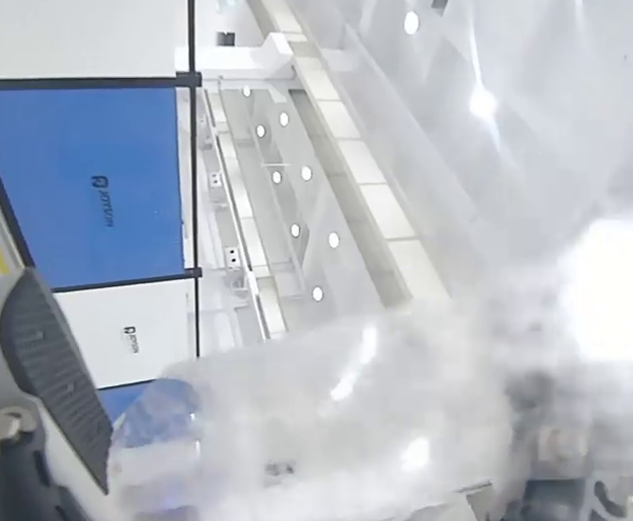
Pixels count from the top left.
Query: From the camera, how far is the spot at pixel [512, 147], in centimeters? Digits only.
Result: 601.3
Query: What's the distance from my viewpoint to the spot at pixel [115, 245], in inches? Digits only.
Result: 119.1
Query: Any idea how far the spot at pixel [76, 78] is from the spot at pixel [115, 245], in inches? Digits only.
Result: 44.0
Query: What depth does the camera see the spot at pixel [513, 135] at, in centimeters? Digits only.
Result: 598.3
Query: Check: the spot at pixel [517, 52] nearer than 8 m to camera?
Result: Yes
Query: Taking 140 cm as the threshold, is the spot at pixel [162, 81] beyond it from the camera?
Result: Yes
